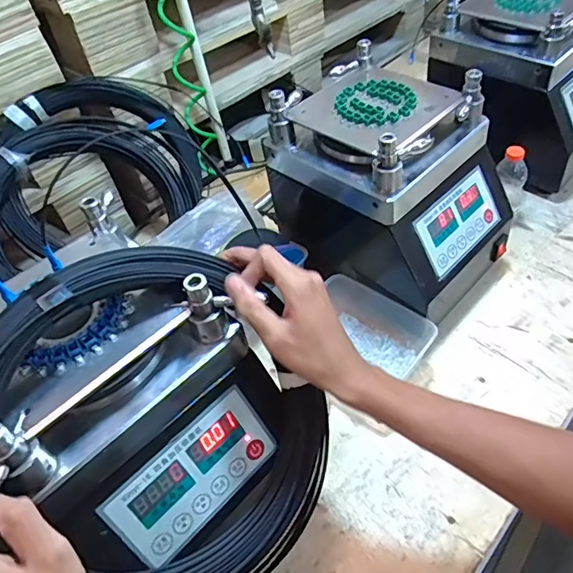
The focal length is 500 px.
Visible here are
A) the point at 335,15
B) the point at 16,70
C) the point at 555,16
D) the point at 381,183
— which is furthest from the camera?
the point at 335,15

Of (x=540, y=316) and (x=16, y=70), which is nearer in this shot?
(x=540, y=316)

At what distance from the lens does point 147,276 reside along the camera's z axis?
430mm

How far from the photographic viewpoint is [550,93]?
0.759 m

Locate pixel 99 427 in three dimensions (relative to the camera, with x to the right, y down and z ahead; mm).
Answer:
(-151, 114, 424)

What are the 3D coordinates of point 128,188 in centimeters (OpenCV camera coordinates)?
(-32.6, -20.4, 105.5)

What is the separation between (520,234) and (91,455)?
72.5 cm

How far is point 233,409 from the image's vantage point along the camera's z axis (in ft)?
1.621

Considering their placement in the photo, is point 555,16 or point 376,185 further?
point 555,16

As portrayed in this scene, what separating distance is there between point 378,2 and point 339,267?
0.979 meters

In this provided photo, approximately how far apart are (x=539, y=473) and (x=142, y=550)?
33.9 cm

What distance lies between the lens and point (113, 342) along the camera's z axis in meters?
0.430

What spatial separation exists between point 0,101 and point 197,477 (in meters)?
0.666

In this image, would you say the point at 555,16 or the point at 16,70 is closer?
the point at 555,16

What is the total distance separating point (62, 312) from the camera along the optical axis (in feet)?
1.297

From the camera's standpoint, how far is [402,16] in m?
1.406

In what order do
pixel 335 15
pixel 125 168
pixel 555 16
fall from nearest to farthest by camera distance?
1. pixel 555 16
2. pixel 125 168
3. pixel 335 15

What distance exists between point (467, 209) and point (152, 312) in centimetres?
43.8

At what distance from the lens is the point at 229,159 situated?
1.051m

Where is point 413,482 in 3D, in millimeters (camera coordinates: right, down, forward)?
(148, 227, 585)

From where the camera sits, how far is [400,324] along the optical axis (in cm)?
69.2

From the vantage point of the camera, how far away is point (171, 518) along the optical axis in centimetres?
46.4

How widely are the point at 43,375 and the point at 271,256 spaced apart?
0.206 meters
